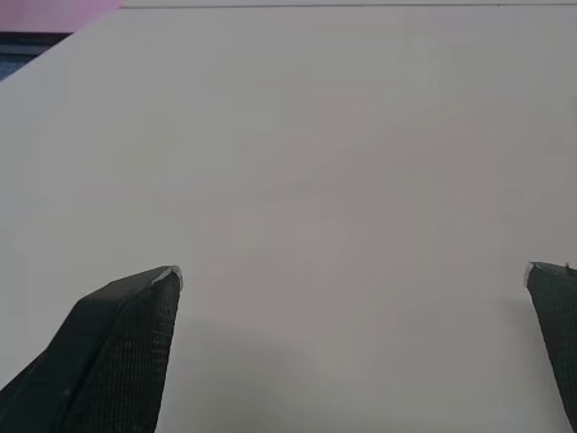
Q: Depth estimate for the point at (278, 348), please. No need to be exact.
A: The point at (278, 348) sits about 11 cm away.
Q: Calculate the distance from the point at (308, 419) to the point at (278, 348). No need to be exact.
A: Just about 2 cm.
Q: From the viewpoint of this shot, is the point at (308, 419) under 7.5 cm away? (Y/N)
A: N
Q: What distance is the point at (378, 379) from the camera at? No need to be exact.
A: Somewhere near 10 cm.
